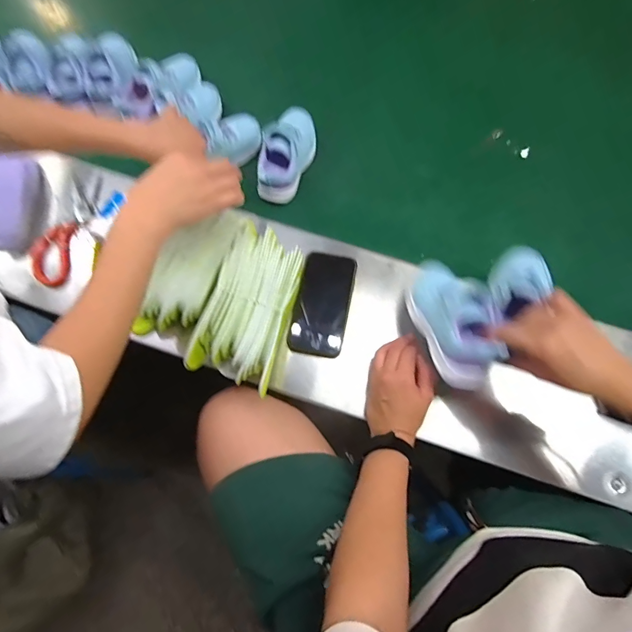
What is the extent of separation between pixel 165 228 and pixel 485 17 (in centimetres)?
87.9

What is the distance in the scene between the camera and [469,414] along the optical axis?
1.848 feet

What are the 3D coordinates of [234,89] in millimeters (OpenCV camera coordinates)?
(-277, -773, 1330)

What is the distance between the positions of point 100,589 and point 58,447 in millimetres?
992

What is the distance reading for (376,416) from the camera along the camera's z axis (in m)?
0.494

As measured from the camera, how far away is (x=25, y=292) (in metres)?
0.592

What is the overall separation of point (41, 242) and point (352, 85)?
98.1cm

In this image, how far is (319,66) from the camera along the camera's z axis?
1199 millimetres

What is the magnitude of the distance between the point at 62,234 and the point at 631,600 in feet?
2.494

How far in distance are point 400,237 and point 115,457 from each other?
40.12 inches

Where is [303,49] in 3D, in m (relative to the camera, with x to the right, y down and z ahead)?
(-0.036, -0.802, 1.165)

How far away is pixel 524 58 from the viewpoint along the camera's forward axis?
80.0 cm

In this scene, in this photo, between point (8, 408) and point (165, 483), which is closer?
point (8, 408)

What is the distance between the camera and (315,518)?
44.2 cm

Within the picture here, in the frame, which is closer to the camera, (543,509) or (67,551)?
(543,509)

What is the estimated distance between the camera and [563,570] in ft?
0.975

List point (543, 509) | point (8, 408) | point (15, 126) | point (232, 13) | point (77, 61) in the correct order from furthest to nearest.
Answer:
point (232, 13) → point (77, 61) → point (543, 509) → point (15, 126) → point (8, 408)

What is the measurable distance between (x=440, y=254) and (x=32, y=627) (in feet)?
4.324

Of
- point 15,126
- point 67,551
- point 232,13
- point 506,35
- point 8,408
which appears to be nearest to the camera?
point 8,408

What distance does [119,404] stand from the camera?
117.2cm

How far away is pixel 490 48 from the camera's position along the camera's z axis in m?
0.850

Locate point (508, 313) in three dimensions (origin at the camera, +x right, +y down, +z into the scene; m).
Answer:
(0.233, -0.004, 0.473)

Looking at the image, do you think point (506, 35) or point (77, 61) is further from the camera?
point (506, 35)
